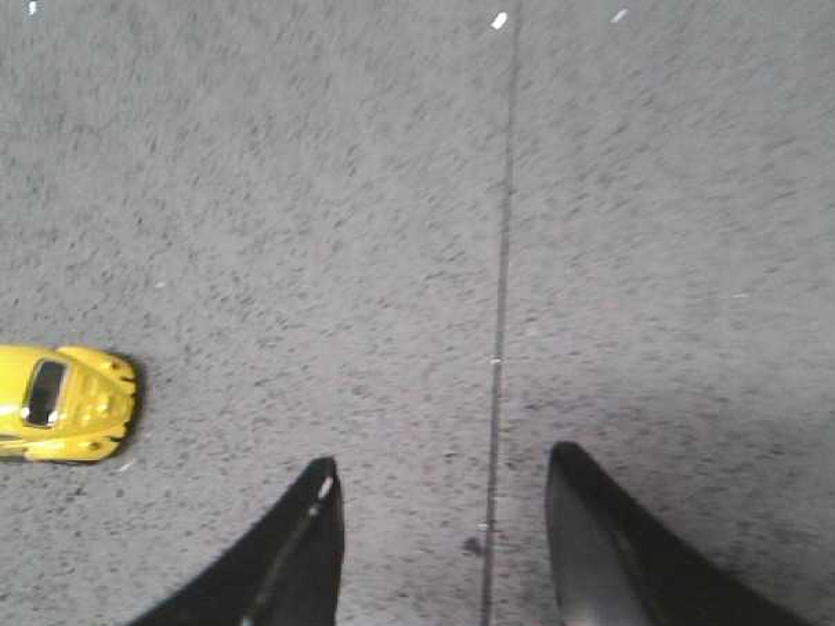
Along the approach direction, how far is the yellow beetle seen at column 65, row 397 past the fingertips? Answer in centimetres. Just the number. 13.7
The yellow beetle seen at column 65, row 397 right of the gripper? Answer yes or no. No
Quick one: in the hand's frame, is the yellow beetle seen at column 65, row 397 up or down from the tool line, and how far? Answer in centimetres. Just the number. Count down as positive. 5.1
